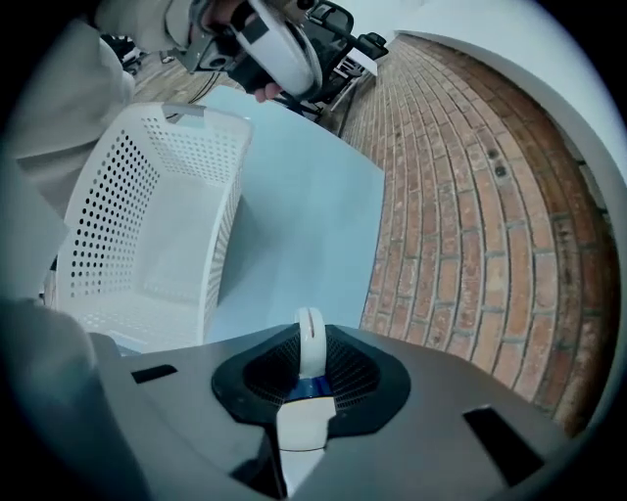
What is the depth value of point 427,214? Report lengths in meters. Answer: 0.390 m
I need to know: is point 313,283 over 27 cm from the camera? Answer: yep
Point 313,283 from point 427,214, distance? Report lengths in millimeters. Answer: 416 mm
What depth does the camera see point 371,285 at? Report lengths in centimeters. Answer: 51.0 cm
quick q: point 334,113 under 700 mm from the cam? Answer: nope
